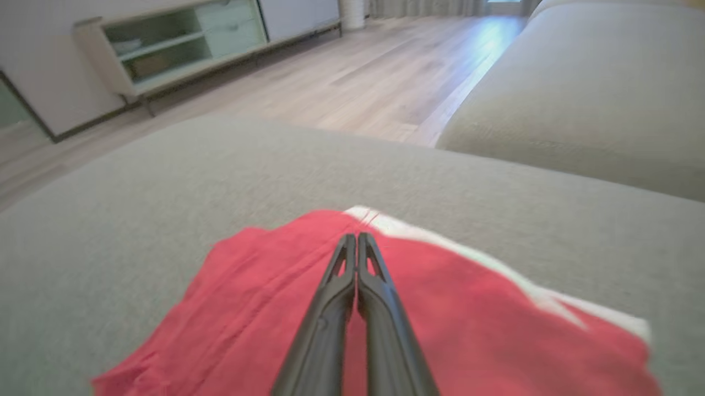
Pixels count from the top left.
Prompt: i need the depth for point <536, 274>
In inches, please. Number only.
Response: 5.8

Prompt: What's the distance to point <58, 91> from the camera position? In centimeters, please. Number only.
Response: 141.3

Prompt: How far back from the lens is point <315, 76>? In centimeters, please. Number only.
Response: 175.5

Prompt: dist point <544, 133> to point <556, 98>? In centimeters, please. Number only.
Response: 7.2

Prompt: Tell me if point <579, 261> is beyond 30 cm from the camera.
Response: no

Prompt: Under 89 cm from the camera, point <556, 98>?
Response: yes

